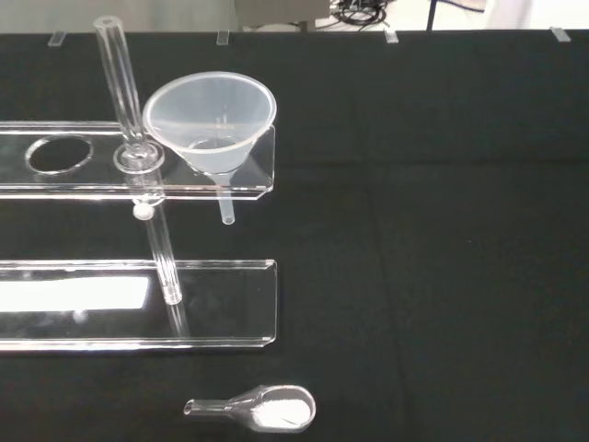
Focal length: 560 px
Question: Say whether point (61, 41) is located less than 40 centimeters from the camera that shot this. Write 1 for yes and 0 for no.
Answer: 0

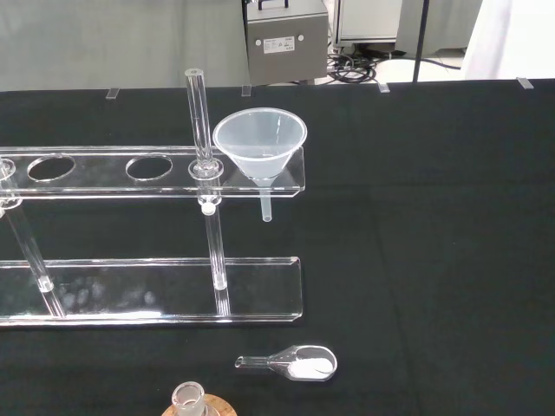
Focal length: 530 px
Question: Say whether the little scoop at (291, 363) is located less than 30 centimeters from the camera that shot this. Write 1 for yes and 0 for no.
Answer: 0

